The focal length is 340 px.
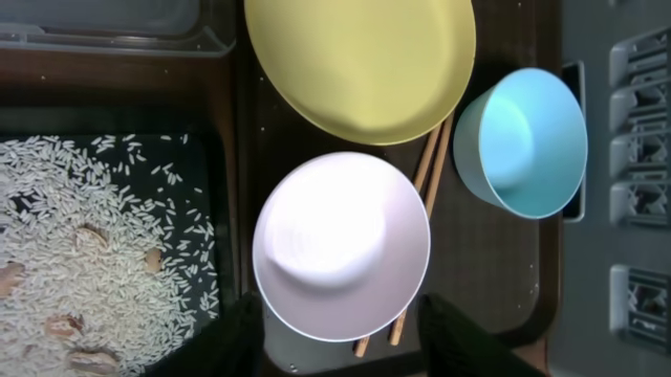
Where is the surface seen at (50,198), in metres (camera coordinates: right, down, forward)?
(-0.167, 0.005, 0.196)

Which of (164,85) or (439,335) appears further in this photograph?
(164,85)

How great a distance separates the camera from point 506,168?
316 millimetres

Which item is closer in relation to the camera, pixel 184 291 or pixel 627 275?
pixel 184 291

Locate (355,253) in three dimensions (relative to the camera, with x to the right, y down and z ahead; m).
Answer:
(0.013, 0.050, 0.262)

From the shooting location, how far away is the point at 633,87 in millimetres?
275

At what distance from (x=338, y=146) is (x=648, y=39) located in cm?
25.9

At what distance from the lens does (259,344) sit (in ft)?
0.301

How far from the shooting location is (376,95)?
269mm

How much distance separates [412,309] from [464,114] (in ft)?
0.555

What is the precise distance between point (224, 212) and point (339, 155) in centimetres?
8.5

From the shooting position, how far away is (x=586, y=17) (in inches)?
12.01

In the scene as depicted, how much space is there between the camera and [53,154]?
0.644 ft

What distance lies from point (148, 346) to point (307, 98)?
0.640ft

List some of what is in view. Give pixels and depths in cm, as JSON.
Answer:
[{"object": "rice", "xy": [72, 230], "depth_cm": 19.8}, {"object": "black tray", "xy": [213, 157], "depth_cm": 22.5}]

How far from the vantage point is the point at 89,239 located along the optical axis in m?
0.200

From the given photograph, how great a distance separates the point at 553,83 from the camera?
0.279m

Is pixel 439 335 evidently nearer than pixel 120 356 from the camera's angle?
Yes
